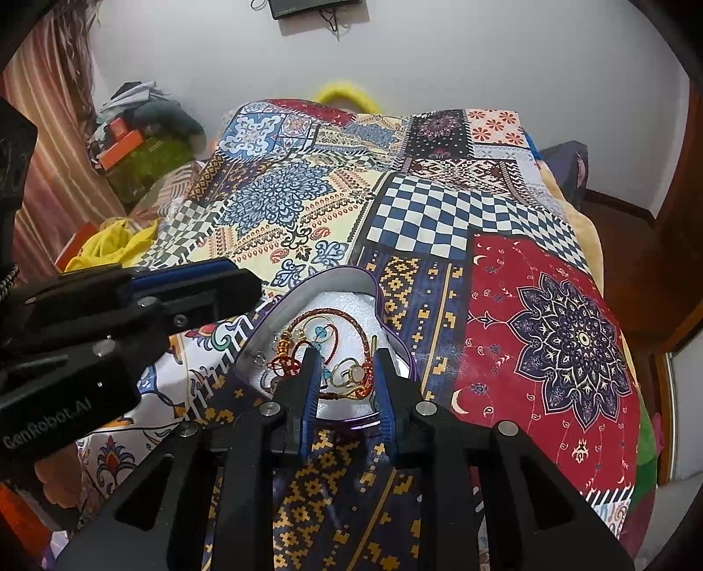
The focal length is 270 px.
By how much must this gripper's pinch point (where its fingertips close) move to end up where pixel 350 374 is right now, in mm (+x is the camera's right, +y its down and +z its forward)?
(4, 8, 13)

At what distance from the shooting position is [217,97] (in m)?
1.136

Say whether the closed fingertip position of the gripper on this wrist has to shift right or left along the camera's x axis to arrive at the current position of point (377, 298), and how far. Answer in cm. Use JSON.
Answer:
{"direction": "right", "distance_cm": 2.0}

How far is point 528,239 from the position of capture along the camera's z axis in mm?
206

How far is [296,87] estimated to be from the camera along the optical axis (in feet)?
3.495

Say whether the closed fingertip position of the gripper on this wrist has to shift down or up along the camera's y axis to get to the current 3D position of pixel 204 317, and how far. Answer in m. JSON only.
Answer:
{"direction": "up", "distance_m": 0.027}

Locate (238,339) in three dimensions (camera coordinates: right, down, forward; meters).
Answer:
(-0.080, 0.038, 0.199)

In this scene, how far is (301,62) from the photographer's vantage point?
3.103 ft

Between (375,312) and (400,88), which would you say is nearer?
(375,312)

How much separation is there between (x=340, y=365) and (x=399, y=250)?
0.115m

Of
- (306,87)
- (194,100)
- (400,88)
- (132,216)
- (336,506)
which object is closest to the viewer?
(336,506)

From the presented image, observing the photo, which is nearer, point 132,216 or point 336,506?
point 336,506

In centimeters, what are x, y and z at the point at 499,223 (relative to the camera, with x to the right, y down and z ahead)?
(15.5, -6.6, 23.0)

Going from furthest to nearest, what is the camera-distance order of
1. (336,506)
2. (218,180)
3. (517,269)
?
(218,180), (517,269), (336,506)

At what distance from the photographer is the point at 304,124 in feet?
1.547

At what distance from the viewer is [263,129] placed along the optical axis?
492 mm

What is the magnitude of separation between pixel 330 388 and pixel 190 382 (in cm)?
11.8

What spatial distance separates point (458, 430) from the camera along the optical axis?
6.7 centimetres

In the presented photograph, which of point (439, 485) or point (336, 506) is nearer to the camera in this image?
point (439, 485)

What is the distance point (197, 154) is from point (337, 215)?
1771 mm

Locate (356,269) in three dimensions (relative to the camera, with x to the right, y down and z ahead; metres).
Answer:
(0.009, -0.013, 0.172)

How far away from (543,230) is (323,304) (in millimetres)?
254

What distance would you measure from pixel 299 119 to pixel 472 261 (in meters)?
0.474

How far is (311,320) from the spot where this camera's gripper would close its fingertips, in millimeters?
50

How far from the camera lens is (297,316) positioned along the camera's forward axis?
0.567 ft

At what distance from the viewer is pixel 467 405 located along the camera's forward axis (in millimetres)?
129

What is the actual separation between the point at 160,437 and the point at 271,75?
1502 millimetres
